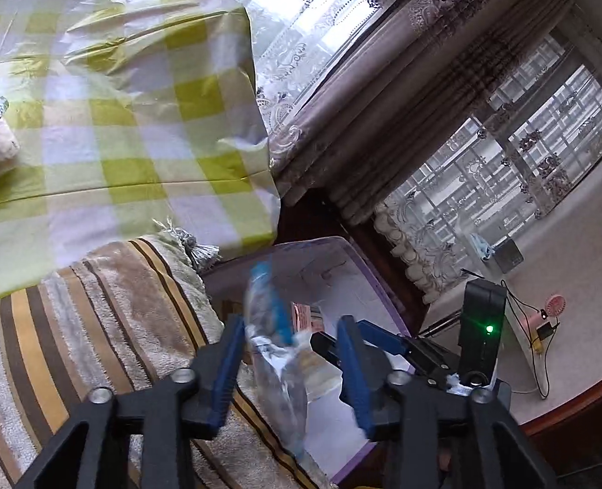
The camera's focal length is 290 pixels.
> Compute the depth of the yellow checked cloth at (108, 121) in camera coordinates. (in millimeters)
About 233 mm.
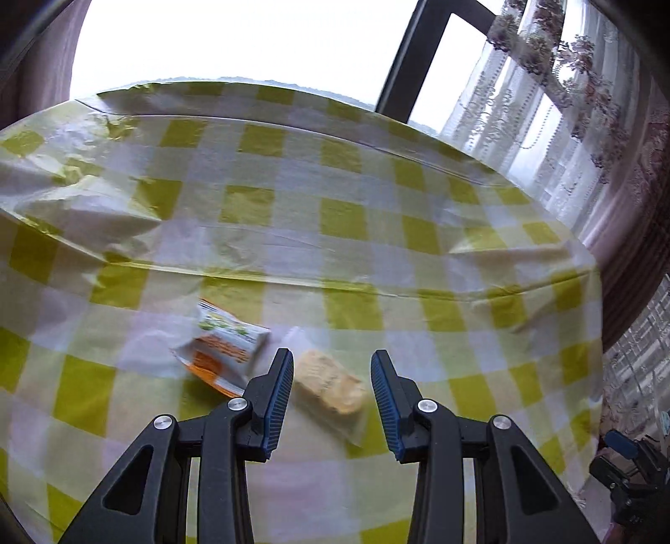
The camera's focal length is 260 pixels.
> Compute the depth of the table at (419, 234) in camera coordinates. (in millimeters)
About 322 mm.
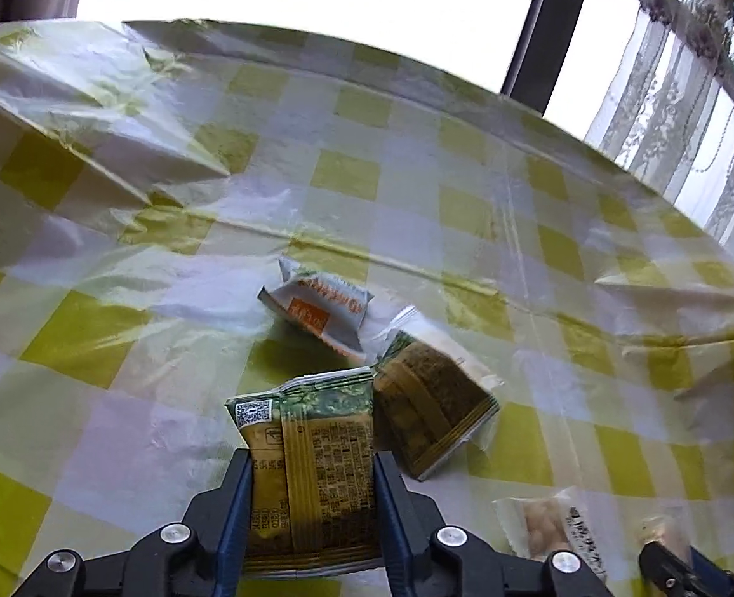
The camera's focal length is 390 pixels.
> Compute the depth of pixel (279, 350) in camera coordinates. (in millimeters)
About 187 mm.
